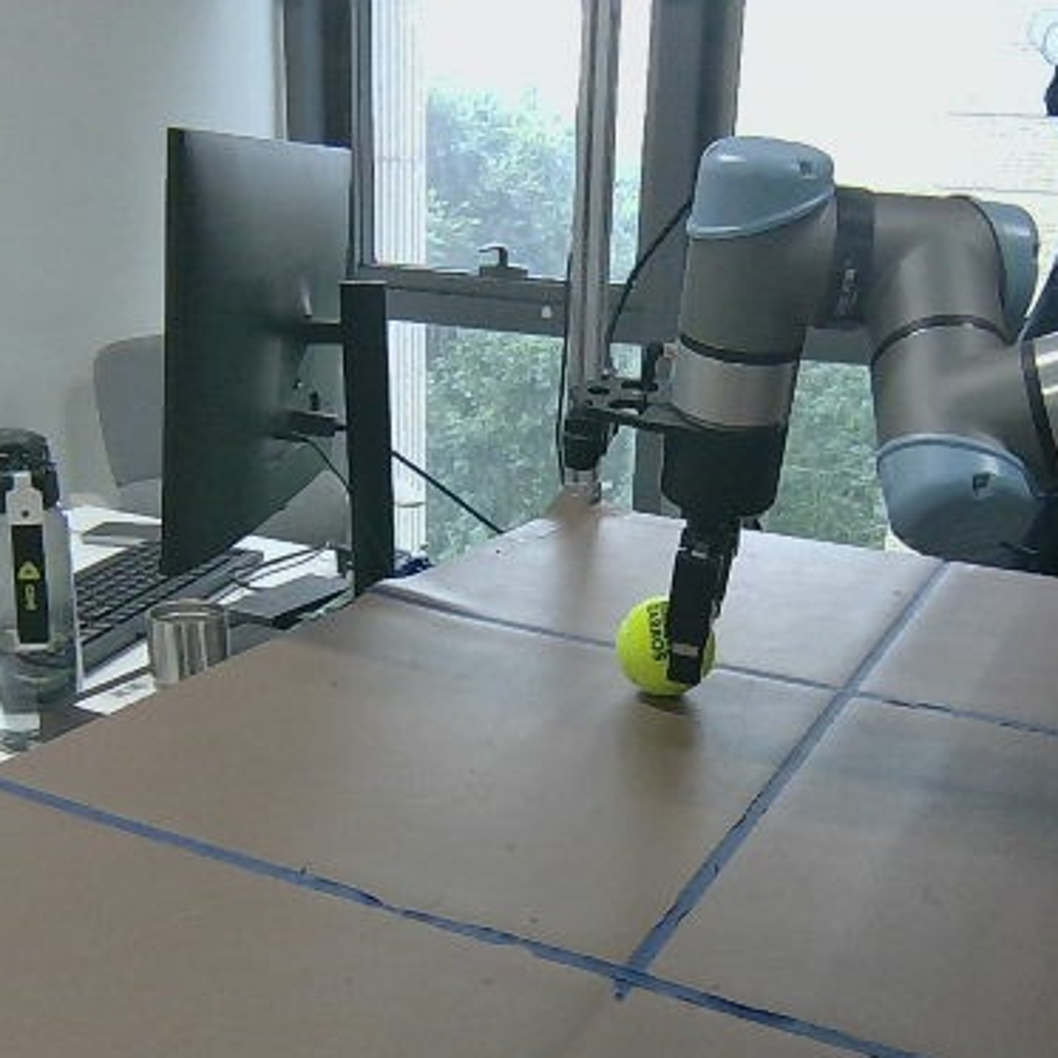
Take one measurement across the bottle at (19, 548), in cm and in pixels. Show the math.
True span ≈ 21.7 cm
Opposite edges: (5, 428), (40, 724)
Apparent span = √((40 - 5)² + (724 - 428)²) = 298 px
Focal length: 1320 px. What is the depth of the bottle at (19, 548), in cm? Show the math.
Depth = focal length × true span / apparent span = 1320 × 21.7 / 298 = 96.1 cm
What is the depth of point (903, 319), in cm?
68.8
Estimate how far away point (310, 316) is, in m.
1.207
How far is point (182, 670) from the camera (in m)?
0.955
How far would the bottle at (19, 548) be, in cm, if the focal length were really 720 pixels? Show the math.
Depth = focal length × true span / apparent span = 720 × 21.7 / 298 = 52.4 cm
